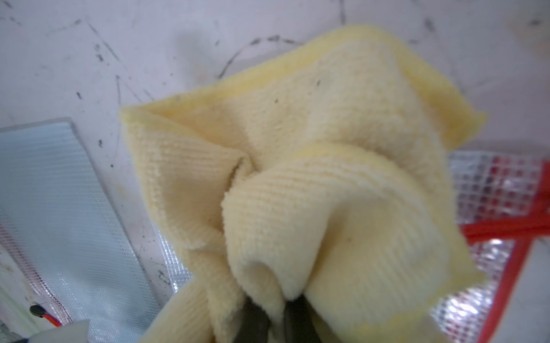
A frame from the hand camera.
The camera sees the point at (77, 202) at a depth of 5.8 inches.
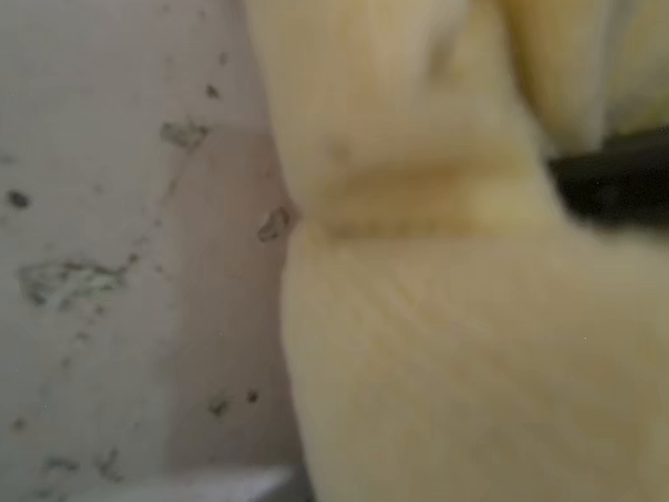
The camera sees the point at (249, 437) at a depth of 3.2 inches.
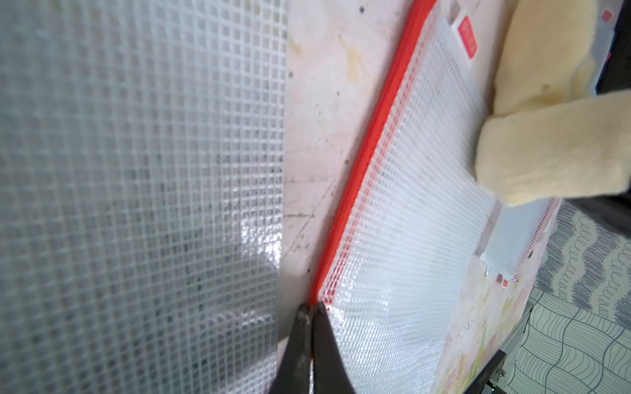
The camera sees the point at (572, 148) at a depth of 4.0 inches.
